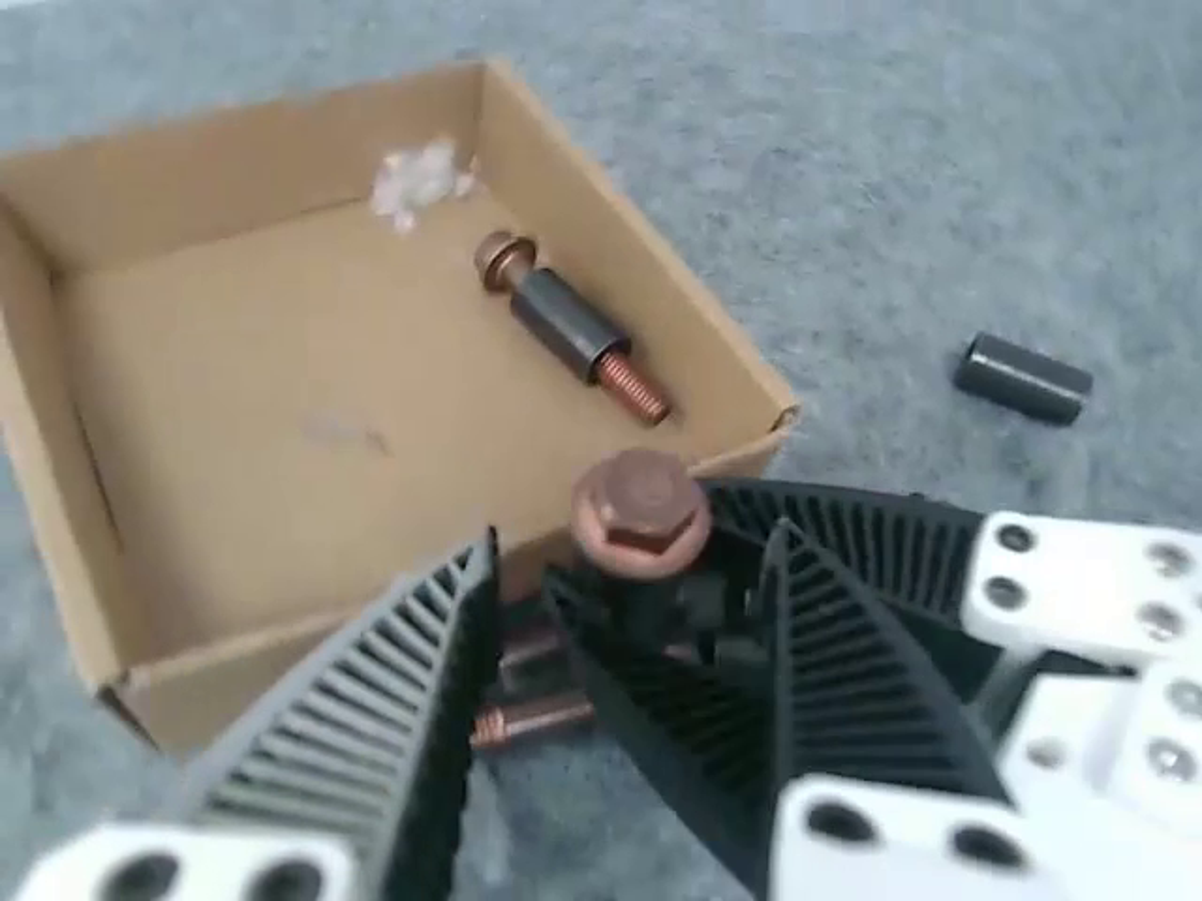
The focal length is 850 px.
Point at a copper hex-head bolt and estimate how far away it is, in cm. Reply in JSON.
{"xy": [641, 511], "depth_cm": 12.3}
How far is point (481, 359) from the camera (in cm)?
24.6
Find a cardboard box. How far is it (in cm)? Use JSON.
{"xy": [211, 299], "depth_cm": 24.7}
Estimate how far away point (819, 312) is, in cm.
27.4
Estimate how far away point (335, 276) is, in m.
0.257
